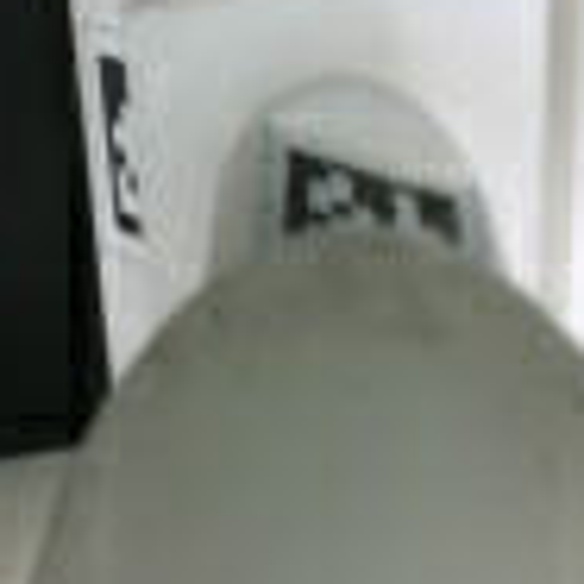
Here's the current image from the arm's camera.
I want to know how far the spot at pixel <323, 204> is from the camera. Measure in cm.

Its depth is about 13.4cm.

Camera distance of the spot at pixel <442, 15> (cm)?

13.7cm or so.

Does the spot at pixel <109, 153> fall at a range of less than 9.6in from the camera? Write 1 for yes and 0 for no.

1

